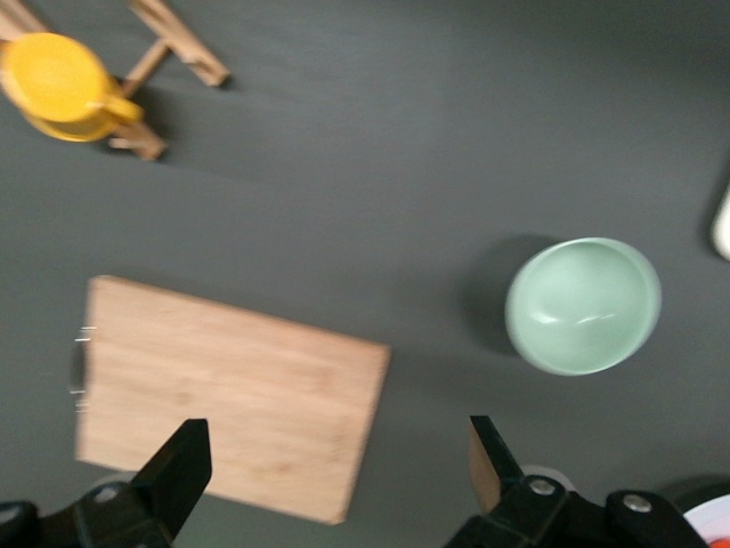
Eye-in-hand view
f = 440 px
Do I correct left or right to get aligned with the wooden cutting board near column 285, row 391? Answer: Left for the wooden cutting board near column 285, row 391.
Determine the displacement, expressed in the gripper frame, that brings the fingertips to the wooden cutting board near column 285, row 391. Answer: Go 84 millimeters to the left, 94 millimeters down and 330 millimeters forward.
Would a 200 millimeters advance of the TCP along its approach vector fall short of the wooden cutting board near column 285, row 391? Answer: Yep
